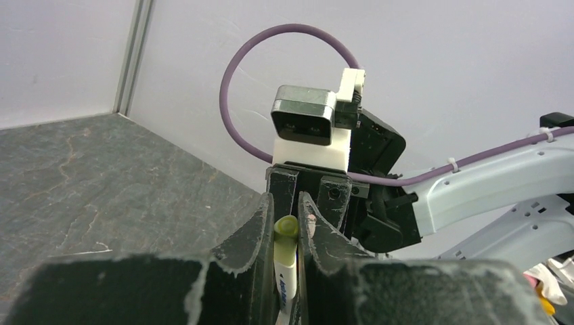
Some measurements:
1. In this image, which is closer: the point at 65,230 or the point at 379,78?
point at 65,230
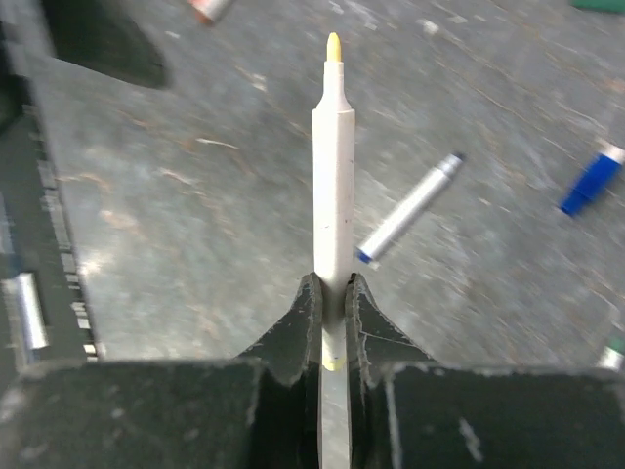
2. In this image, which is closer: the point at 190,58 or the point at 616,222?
point at 616,222
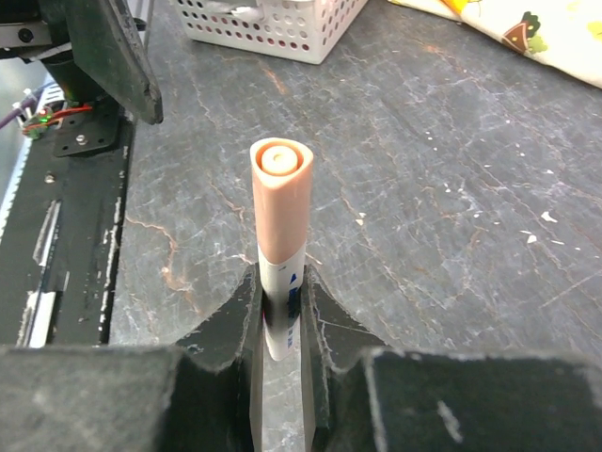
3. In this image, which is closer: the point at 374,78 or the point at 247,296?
point at 247,296
